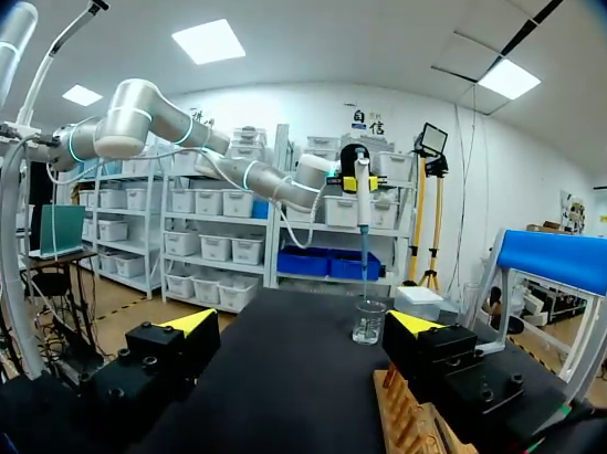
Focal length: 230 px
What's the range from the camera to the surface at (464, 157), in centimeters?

I'd say 221.9 cm.

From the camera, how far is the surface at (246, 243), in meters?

Its depth is about 2.015 m.

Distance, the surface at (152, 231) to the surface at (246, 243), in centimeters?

Somewhere around 147.2 cm.

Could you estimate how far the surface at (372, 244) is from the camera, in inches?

About 93.7 in from the camera.

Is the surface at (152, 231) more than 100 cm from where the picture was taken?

Yep.

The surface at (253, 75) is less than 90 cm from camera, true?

Nope.

